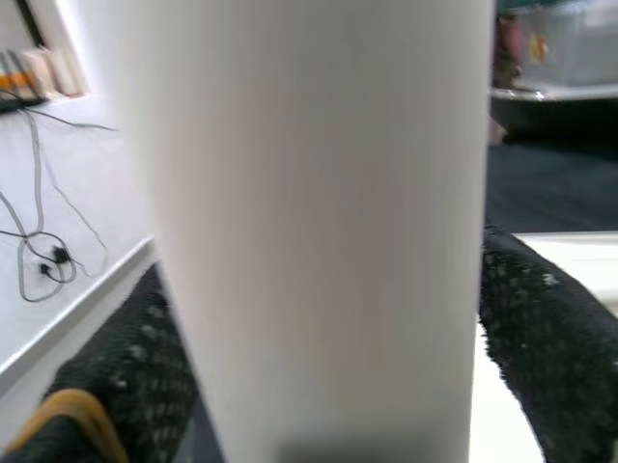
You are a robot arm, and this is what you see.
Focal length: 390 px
Input: Pixel [578, 403] and pixel [437, 412]: distance, in meters? No need to be exact. Number only.
Output: 0.02
Input: From the camera's point of view, is pixel [578, 403] more than 0.14 meters away? Return a boolean.
Output: False
Input: Any idea how far pixel [409, 443] is from pixel [556, 313], in meters? No need to be exact. Number only.
Output: 0.03
Input: Checking: how far is pixel [519, 270] from pixel [323, 449], in meters? No need to be exact. Number only.
Output: 0.05
Input: Pixel [409, 443] is how far from the camera, in meters? No need to be exact. Number only.
Output: 0.06
Input: Looking at this photo, what's the depth of pixel [437, 412], in meters? No need to be exact. Number only.
Output: 0.07
Input: Guess how far pixel [556, 313] is from the lens. (in meters) No need to be exact. Number only.
Output: 0.06
Input: Quick one: depth of pixel [519, 270], in meters? No need to be exact. Number only.
Output: 0.07
